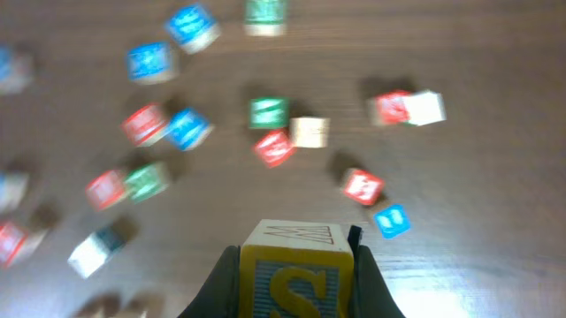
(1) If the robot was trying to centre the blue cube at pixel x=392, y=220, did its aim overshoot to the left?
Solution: yes
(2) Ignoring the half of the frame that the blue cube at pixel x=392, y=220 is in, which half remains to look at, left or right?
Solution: left
